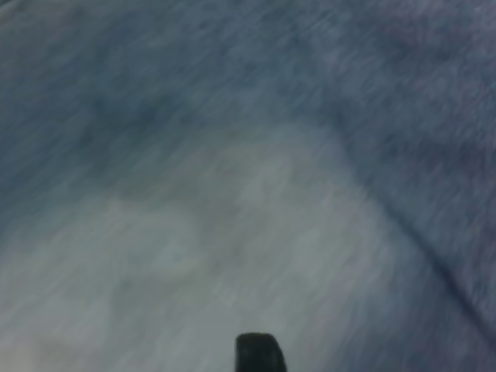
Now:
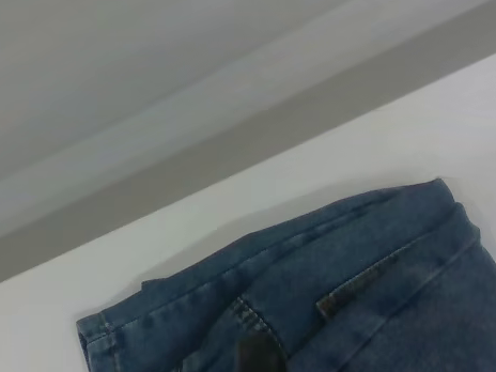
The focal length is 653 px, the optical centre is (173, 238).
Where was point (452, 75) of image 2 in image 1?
out of view
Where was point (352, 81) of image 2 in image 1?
out of view
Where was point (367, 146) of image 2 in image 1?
out of view
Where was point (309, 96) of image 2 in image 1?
out of view
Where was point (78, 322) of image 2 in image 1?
out of view
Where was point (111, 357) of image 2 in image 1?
out of view
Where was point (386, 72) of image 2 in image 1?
out of view
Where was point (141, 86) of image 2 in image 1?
out of view
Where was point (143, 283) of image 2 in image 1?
out of view
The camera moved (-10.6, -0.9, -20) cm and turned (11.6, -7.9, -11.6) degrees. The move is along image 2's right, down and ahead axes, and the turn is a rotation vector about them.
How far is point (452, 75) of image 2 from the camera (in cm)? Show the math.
In image 1: out of view, so can't triangulate
Estimated depth ≈ 45.9 cm
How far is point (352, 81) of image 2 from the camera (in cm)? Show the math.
In image 1: out of view, so can't triangulate
Estimated depth ≈ 47.4 cm
